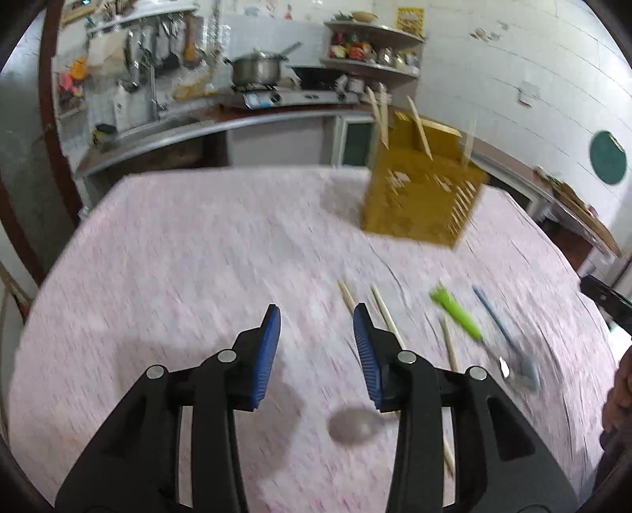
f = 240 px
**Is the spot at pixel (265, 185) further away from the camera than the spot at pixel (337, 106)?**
no

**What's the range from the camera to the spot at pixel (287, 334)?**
213mm

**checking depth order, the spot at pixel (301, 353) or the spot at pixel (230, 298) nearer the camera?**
the spot at pixel (301, 353)

